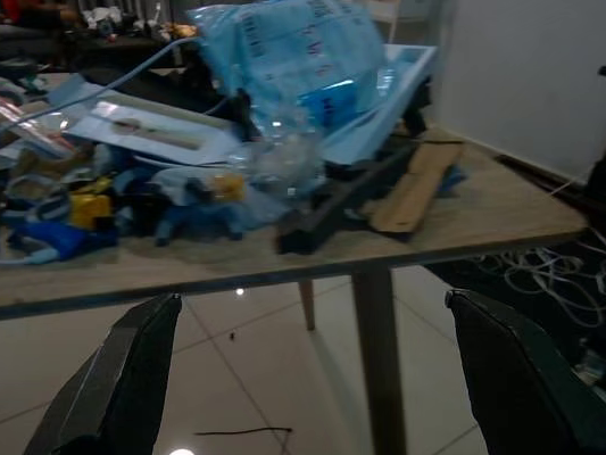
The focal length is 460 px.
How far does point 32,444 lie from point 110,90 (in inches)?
18.56

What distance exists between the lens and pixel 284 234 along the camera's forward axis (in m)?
0.341

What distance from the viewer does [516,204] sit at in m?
0.436

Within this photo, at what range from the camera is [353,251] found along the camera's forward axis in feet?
1.156

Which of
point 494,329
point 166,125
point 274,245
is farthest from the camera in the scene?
point 166,125

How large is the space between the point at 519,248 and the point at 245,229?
225mm

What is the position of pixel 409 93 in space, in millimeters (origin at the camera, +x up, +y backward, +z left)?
(138, -501, -110)

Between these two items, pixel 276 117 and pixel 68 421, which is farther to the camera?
pixel 276 117

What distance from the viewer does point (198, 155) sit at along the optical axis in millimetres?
392

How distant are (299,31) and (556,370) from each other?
0.445 meters

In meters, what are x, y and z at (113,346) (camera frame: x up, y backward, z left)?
(-0.021, -0.079, 0.033)

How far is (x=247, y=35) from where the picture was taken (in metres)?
0.447

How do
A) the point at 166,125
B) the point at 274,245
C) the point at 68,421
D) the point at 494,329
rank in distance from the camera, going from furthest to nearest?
1. the point at 166,125
2. the point at 274,245
3. the point at 494,329
4. the point at 68,421

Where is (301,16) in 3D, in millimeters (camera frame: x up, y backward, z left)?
(205, -466, 2)

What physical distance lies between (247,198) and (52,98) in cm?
23.8

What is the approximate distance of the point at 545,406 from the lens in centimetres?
7.3

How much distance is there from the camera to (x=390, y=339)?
1.850ft

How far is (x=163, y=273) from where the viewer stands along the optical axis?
32.4cm

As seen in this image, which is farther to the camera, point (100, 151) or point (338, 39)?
point (338, 39)

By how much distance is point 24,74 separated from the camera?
0.775 metres

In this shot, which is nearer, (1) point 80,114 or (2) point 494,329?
(2) point 494,329

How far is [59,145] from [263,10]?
23.6 centimetres
